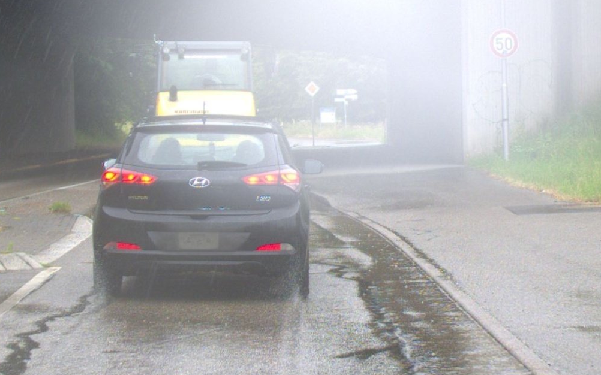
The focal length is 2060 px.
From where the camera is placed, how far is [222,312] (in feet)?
50.9

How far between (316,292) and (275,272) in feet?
1.22

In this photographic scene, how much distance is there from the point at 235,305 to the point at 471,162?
32384mm

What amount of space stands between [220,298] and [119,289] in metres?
0.77

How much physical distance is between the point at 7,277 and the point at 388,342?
6.17 m

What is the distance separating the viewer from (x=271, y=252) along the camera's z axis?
15212mm

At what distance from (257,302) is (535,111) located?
32.8 meters

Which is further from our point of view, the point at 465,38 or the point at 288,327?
the point at 465,38

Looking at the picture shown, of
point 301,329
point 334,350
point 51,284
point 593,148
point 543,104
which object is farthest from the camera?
point 543,104

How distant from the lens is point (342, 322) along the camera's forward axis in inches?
579

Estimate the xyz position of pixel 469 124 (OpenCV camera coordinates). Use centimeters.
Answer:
(426, -157, 5185)

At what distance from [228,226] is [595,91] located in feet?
113

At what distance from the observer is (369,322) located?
14758 mm

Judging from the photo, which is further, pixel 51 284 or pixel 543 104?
pixel 543 104

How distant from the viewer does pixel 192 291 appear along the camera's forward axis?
51.1ft

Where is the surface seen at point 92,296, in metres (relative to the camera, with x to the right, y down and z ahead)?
(-1.66, 0.86, 16.35)

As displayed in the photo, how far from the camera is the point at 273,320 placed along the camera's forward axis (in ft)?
50.7

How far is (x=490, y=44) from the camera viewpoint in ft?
156

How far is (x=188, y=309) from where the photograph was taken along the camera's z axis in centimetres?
1561

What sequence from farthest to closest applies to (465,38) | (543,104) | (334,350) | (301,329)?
(465,38)
(543,104)
(301,329)
(334,350)

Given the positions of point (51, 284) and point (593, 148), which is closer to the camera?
point (51, 284)

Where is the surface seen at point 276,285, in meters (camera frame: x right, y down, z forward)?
(-0.18, 0.73, 15.46)

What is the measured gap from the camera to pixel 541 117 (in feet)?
159
